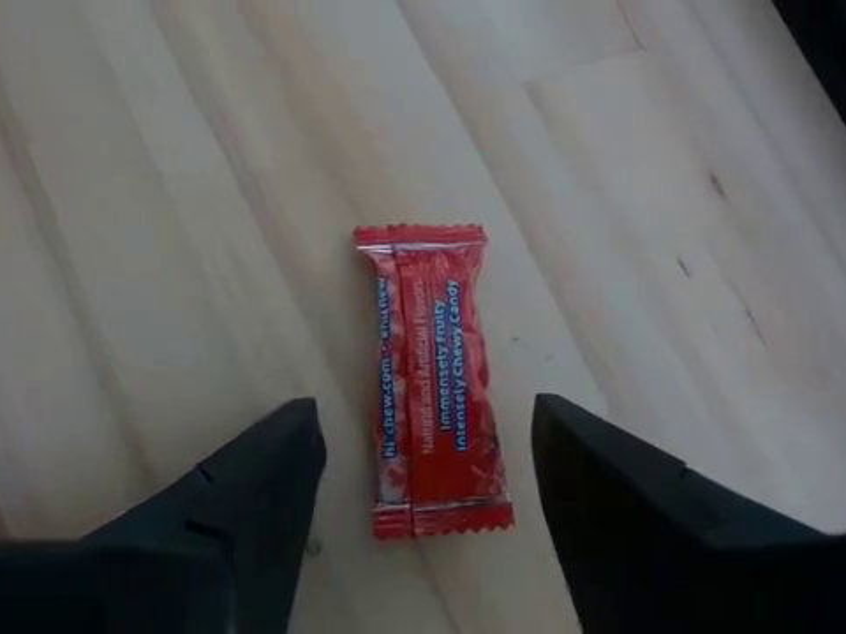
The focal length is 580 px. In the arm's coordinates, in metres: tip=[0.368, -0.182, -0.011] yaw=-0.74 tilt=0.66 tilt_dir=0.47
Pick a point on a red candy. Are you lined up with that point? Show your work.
Red candy: at (443, 486)
Going straight down, the gripper lands at: (410, 417)
Error right in the image ≈ 0.005 m
Error up in the image ≈ -0.013 m
Image right, in the arm's axes = (cos(yaw), sin(yaw)) = (cos(-0.74), sin(-0.74)) = (0.738, -0.674)
Image up, in the arm's axes = (-sin(yaw), cos(yaw)) = (0.674, 0.738)
Move = error right × image right + error up × image up = 0.005 × (0.738, -0.674) + (-0.013) × (0.674, 0.738) = (-0.005, -0.013) m
Goal = tip + move = (0.368, -0.182) + (-0.005, -0.013) = (0.363, -0.195) m
Distance to move = √((-0.005)² + (-0.013)²) = 0.014 m
Lined up (within 0.02 m)? 0.014 < 0.02, so yes
